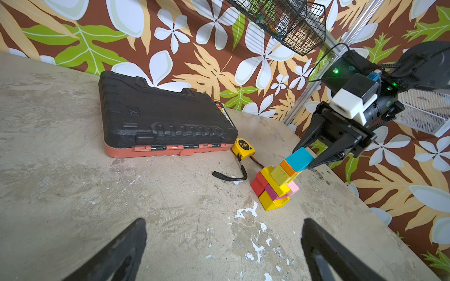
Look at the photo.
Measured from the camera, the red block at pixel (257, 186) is 13.4 inches away.
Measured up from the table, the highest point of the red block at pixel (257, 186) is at 0.8 inches.
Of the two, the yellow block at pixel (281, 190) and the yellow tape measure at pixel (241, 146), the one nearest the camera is the yellow block.
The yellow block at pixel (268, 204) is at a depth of 12.5 inches.
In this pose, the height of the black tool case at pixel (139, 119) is 2.4 inches.
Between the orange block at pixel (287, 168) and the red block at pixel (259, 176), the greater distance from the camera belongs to the red block.
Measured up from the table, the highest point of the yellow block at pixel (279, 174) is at 3.3 inches.
